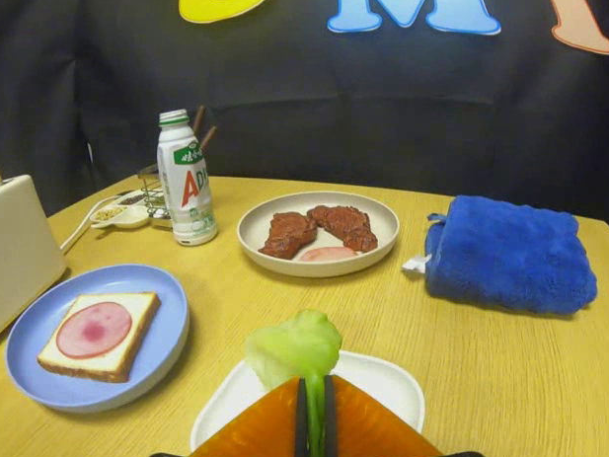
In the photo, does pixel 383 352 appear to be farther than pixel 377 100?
No

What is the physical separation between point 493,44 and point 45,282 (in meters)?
0.85

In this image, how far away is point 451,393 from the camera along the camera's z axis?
0.17 m

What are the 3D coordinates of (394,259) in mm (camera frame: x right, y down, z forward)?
(106, 41, 363)

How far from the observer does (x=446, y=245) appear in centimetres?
27.0

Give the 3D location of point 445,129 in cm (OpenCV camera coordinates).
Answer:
(27.0, -22.3, 54.4)

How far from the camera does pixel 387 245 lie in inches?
13.16

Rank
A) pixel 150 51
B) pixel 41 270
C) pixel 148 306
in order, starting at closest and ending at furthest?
pixel 148 306 < pixel 41 270 < pixel 150 51

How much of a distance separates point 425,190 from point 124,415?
64.3 cm

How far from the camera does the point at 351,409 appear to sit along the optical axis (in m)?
0.10

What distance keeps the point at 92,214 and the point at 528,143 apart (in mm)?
861

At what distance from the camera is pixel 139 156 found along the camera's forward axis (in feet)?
2.67

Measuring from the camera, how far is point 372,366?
0.646ft

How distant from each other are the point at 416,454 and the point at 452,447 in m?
0.11

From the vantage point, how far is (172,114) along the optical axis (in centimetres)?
35.6

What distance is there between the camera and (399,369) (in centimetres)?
18.6

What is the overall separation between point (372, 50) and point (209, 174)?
0.50m

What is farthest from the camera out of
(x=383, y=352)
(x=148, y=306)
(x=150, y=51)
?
(x=150, y=51)

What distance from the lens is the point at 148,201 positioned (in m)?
0.48

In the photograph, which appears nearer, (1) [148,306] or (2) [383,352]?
(2) [383,352]

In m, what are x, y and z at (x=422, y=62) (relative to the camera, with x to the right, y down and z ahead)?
(0.220, -0.367, 0.494)

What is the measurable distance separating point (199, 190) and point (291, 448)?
38.1 centimetres

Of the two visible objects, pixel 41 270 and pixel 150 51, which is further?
pixel 150 51
